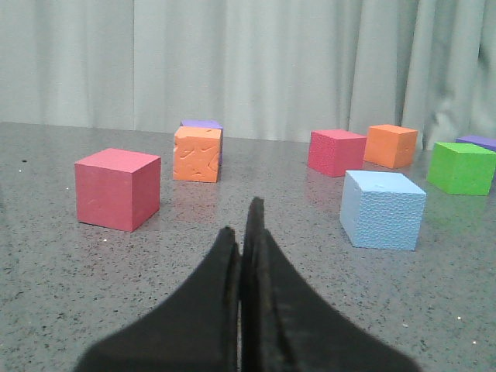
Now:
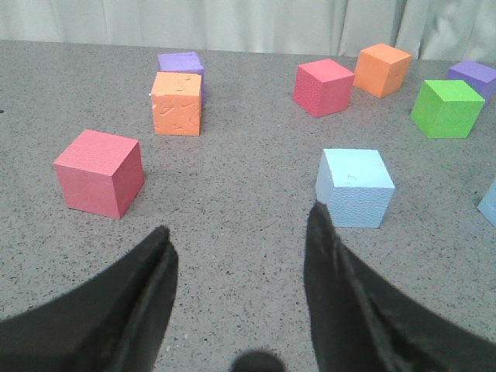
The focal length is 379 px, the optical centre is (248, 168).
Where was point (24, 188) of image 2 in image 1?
[35, 207]
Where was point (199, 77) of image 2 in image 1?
[219, 130]
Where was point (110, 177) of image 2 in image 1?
[130, 175]
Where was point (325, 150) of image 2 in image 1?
[347, 171]
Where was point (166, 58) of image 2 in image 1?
[188, 121]
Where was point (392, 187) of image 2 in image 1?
[424, 195]
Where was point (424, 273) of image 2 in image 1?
[476, 287]
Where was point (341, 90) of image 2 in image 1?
[355, 151]
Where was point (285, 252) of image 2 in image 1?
[314, 263]
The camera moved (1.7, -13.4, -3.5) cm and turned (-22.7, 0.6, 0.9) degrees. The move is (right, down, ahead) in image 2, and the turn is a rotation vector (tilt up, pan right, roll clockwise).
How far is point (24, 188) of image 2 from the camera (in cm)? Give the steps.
In image 1: (35, 207)
Lens distortion: small
Corrected for the turn = (35, 207) rotated by (22.7, -0.6, -0.9) degrees = (21, 57)
Shift in y = 57 - 188 = -131 px
Pixels from centre = 57 - 168 = -111 px
Depth = (focal length * move down - pixels from centre * move ahead) / shift = (379 * (-13.4) - (-111) * (-3.5)) / (-131) = (-5078.6 - 388.5) / (-131) = -5467.1 / (-131) = 41.7 cm
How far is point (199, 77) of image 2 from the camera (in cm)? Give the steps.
In image 1: (219, 130)
Lens distortion: small
Corrected for the turn = (219, 130) rotated by (22.7, -0.6, -0.9) degrees = (209, -37)
Shift in y = -37 - 77 = -114 px
Pixels from centre = -37 - 168 = -205 px
Depth = (focal length * move down - pixels from centre * move ahead) / shift = (379 * (-13.4) - (-205) * (-3.5)) / (-114) = (-5078.6 - 717.5) / (-114) = -5796.1 / (-114) = 50.8 cm
